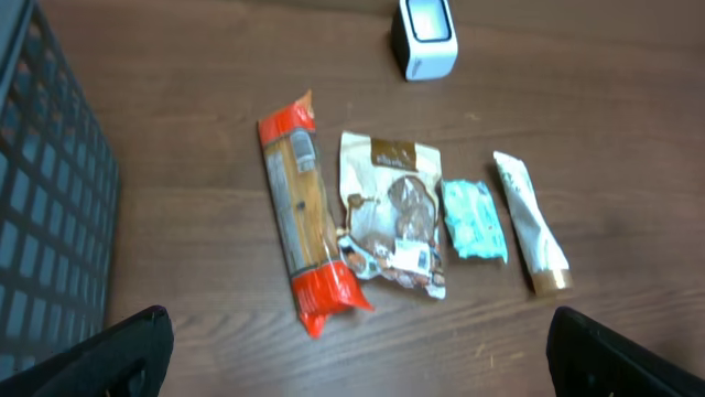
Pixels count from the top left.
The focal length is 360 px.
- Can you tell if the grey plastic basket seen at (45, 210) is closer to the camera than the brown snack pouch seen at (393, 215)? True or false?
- true
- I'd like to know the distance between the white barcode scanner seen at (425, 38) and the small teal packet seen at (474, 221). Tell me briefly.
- That's roughly 303 millimetres.
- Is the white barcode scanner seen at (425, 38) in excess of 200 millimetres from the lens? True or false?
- true
